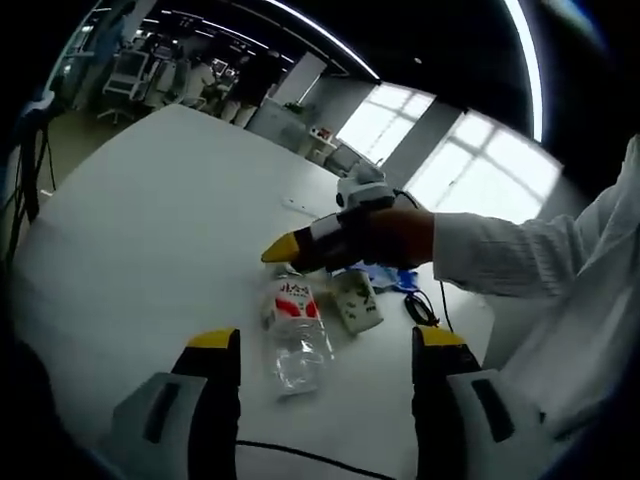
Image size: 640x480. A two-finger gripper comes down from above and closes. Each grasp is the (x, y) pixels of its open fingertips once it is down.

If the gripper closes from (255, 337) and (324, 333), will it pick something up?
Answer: Yes

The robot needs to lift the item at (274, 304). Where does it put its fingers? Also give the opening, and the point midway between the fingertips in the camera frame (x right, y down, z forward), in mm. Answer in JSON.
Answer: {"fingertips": [[256, 322], [331, 347]], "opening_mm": 88, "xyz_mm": [-30, 101, 197]}

